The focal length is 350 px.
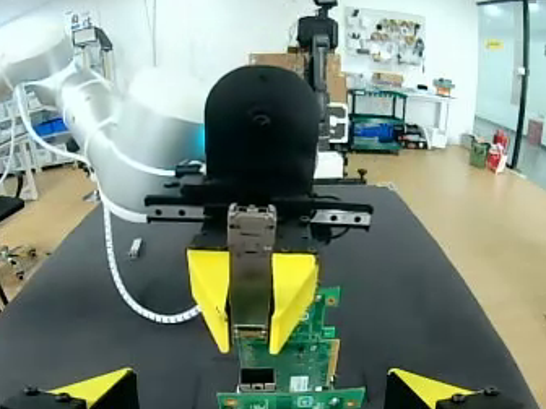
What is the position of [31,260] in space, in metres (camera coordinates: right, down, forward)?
(-1.709, 0.329, 1.975)

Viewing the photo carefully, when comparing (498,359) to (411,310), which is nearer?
(498,359)

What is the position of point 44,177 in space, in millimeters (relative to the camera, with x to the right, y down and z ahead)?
(-3073, -478, 3918)

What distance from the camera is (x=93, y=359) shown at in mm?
319

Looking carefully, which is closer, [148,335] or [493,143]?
[148,335]

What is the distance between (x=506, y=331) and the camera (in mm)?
1217

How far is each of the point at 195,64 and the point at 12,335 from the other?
401.8 cm

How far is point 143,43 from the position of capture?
3732 millimetres

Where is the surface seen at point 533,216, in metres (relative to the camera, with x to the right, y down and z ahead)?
(2.187, 0.011, 2.287)

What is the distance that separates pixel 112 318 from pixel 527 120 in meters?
4.51

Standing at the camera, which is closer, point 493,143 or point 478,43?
point 493,143

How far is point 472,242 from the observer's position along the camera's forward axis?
1.95 m

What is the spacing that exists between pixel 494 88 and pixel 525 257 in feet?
9.83

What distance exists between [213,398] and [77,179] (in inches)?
158.90

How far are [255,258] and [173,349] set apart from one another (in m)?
0.27

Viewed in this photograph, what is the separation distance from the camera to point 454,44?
3.75 metres

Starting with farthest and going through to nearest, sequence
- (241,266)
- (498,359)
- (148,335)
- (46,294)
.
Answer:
(46,294) → (148,335) → (498,359) → (241,266)

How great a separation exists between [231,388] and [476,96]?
502.8cm

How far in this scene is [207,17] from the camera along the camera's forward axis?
3.64m

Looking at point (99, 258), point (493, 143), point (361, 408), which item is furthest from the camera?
point (493, 143)

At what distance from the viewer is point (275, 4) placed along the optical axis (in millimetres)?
3608

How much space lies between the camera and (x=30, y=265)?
191.8cm

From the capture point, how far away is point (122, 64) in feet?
12.49
